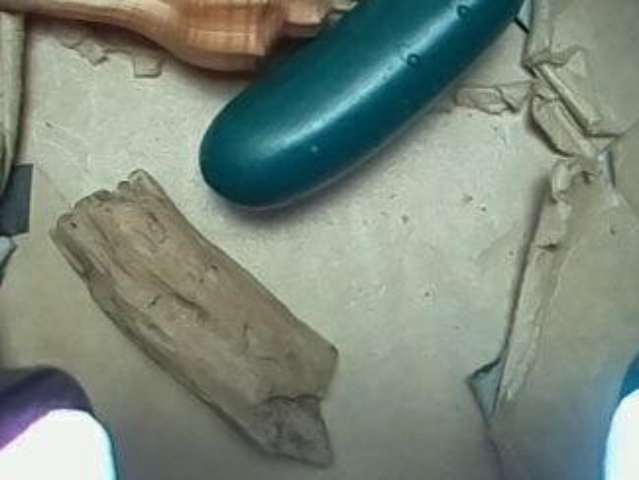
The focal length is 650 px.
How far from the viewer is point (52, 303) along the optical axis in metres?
0.128

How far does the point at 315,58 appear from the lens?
117mm

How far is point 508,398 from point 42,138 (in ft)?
0.348

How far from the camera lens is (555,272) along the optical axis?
132 mm

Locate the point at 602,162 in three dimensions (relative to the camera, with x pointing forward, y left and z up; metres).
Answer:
(0.133, -0.059, 0.016)

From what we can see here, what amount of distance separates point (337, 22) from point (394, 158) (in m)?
0.030

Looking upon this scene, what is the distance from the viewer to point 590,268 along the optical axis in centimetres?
13.2

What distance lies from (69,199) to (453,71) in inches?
3.09

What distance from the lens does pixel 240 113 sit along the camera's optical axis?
11.8 cm

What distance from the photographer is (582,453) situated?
129 mm

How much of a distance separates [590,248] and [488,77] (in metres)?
0.041

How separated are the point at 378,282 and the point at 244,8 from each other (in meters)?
0.058

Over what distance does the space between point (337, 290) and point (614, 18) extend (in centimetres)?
8.4

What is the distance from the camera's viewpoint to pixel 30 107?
0.129m

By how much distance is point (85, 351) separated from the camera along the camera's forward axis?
12.7 centimetres

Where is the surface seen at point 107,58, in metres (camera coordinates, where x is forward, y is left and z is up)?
(0.130, 0.043, 0.037)

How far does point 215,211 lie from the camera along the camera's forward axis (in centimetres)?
12.9

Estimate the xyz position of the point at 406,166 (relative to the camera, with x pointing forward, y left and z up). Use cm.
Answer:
(13.3, -1.8, 1.5)
